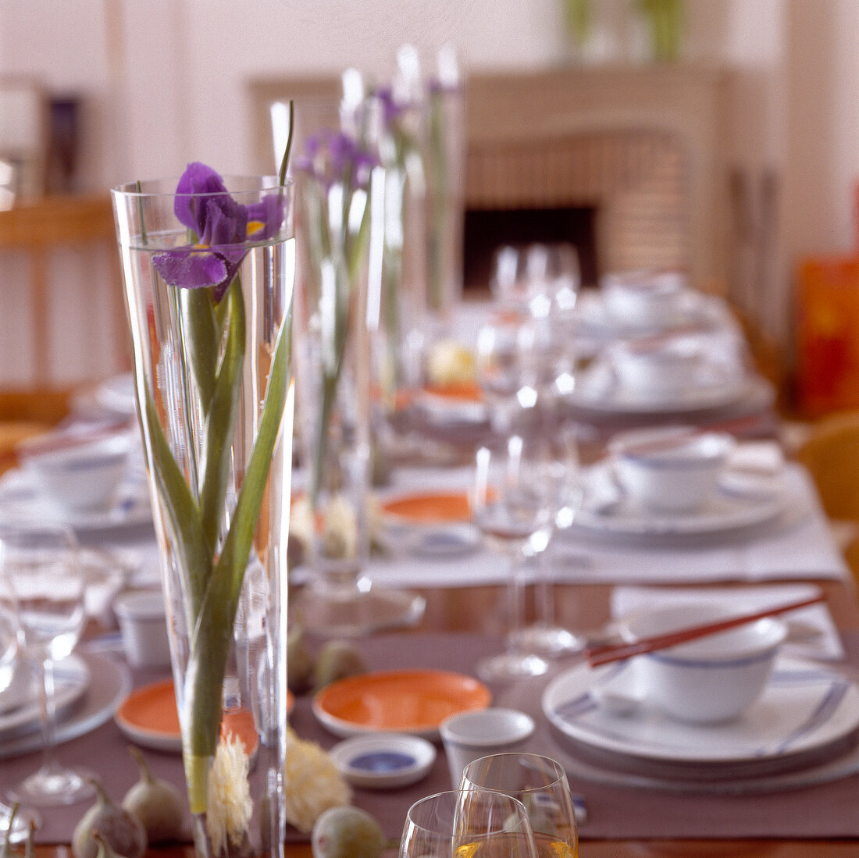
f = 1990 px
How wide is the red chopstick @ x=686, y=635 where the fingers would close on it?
0.9 cm.
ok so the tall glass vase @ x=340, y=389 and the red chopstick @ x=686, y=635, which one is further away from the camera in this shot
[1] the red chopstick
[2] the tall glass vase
[2] the tall glass vase
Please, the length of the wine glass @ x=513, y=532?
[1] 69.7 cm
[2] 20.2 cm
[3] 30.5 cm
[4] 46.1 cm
[2] 20.2 cm
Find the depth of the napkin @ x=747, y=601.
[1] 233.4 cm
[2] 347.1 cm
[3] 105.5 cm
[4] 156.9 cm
[4] 156.9 cm
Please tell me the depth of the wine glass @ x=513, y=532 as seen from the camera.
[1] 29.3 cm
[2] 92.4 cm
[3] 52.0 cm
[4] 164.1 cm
[4] 164.1 cm
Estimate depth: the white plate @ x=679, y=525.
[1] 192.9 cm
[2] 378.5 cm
[1] 192.9 cm
